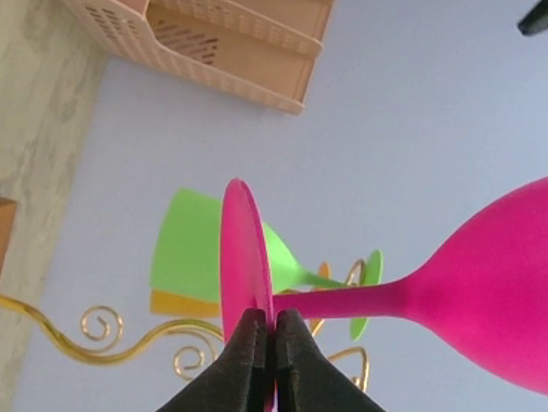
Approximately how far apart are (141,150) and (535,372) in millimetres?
719

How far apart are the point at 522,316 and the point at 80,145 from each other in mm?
731

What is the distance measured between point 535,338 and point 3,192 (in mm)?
542

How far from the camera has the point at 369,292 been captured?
17.5 cm

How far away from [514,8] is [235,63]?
411mm

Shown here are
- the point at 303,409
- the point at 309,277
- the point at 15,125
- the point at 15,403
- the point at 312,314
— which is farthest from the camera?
the point at 15,403

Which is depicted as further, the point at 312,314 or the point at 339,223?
the point at 339,223

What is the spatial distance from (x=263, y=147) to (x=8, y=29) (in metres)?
0.407

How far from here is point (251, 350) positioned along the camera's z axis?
4.27 inches

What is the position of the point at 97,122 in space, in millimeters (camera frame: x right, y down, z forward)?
(-245, -114, 820)

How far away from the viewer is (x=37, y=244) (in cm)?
73.6

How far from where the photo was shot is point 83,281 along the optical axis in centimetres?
82.5

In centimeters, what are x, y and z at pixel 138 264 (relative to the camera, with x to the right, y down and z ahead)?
(-19.3, 8.4, 83.1)

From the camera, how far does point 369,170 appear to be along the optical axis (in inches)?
33.46

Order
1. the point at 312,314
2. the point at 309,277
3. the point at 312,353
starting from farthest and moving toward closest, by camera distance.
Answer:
1. the point at 309,277
2. the point at 312,314
3. the point at 312,353

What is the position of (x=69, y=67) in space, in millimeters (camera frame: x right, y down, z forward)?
(-231, -154, 670)

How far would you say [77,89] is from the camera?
0.723m

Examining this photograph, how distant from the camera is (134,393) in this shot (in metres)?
0.832

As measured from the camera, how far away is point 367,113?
0.849 meters

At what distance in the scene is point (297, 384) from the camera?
0.091 meters

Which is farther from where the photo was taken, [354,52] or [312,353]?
[354,52]

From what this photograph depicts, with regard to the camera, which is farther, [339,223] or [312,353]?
[339,223]

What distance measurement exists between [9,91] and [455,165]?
60.1cm
